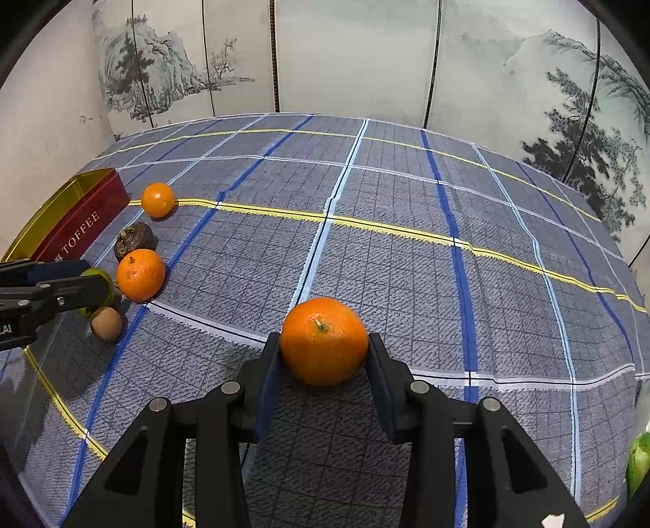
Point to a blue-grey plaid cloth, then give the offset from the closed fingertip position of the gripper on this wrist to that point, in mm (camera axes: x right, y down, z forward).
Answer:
[406,264], offset (57, -44, 36)

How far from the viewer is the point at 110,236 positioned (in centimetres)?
19.1

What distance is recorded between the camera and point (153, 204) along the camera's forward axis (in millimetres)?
186

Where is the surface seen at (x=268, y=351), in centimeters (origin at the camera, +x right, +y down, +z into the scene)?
(-2.2, 3.1, 9.9)

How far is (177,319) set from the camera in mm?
136

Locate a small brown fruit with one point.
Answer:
[106,323]

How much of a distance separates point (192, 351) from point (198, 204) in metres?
0.15

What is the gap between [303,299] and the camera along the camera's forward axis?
147 mm

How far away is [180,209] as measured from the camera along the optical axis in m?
0.21

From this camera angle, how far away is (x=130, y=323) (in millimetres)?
132

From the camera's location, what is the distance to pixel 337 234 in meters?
0.18

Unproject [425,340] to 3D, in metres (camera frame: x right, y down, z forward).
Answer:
(0.058, 0.036, 0.129)

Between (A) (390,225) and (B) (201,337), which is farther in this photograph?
(A) (390,225)

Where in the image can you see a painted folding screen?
[365, 61]

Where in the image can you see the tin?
(77, 227)

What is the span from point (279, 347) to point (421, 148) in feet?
1.13

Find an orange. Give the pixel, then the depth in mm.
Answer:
[323,341], 98 mm

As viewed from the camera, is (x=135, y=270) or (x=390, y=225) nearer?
(x=135, y=270)

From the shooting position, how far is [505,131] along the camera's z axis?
0.49 metres

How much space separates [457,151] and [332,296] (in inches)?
13.57

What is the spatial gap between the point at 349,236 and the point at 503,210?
0.19 m

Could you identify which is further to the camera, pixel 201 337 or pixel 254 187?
pixel 254 187
